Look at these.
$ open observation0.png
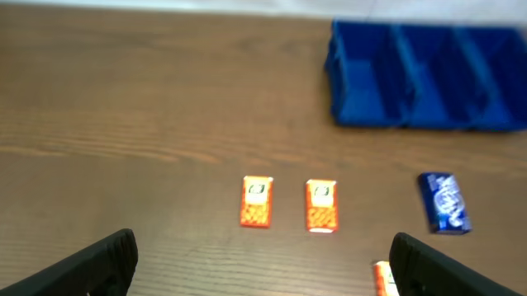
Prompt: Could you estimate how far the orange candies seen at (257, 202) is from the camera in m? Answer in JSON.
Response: {"value_m": 0.34}

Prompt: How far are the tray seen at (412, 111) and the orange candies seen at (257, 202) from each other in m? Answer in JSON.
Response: {"value_m": 0.25}

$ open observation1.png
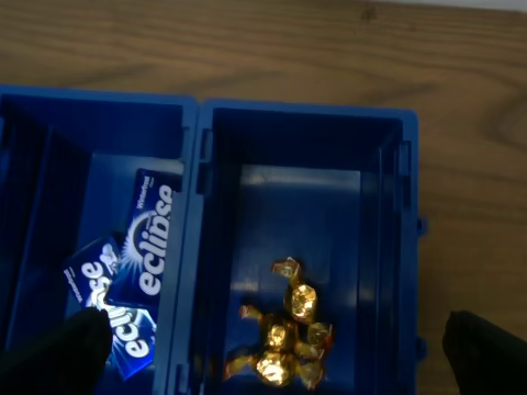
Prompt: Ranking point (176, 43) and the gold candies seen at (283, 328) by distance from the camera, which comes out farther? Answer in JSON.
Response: {"value": "point (176, 43)"}

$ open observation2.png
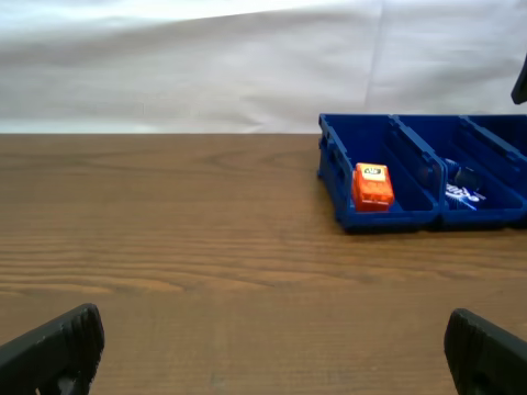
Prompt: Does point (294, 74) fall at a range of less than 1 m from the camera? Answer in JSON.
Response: {"value": true}

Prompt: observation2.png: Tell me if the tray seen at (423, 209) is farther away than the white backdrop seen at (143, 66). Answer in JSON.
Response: {"value": false}

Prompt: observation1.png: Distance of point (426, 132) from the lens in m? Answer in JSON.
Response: {"value_m": 0.24}

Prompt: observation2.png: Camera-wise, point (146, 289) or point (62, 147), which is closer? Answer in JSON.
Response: {"value": "point (146, 289)"}

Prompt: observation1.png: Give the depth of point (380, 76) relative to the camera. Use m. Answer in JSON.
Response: {"value_m": 0.25}

